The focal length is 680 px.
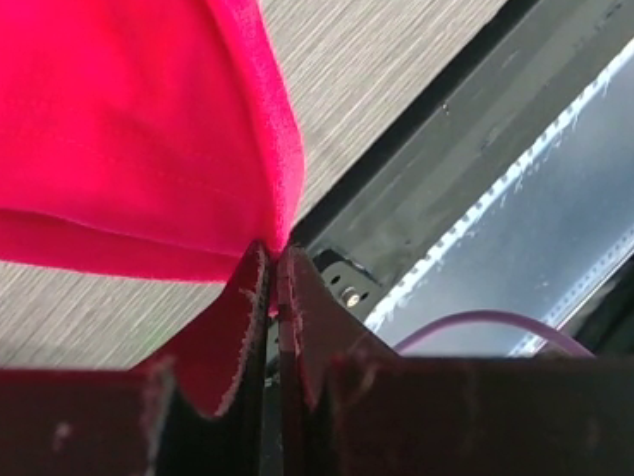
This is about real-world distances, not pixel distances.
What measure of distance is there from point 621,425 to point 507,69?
312 millimetres

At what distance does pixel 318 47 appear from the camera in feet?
0.753

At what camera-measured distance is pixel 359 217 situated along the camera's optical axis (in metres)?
0.327

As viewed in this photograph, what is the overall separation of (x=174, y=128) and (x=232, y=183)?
0.070ft

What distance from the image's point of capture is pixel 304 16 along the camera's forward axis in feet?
0.706

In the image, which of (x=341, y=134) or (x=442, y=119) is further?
(x=442, y=119)

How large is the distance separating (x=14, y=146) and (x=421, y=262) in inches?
10.93

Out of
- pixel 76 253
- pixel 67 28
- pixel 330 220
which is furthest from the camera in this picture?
pixel 330 220

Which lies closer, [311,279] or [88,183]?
[311,279]

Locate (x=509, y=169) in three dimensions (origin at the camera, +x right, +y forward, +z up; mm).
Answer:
(112, 395, 41)

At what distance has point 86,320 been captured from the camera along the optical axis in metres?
0.249

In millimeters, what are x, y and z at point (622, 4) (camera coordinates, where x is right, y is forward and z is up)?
(162, 350, 123)

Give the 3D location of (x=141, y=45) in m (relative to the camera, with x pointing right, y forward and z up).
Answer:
(-0.042, 0.158, 0.047)

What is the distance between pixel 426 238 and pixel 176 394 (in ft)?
1.151

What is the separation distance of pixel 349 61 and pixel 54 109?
0.388 ft

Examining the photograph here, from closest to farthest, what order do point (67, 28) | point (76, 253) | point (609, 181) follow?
point (67, 28) → point (76, 253) → point (609, 181)

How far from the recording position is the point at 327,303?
110mm

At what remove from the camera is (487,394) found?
35mm

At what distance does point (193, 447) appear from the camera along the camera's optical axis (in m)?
0.045

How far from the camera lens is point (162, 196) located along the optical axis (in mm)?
178

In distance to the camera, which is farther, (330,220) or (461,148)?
(461,148)

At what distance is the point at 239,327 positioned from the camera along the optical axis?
9.9 centimetres
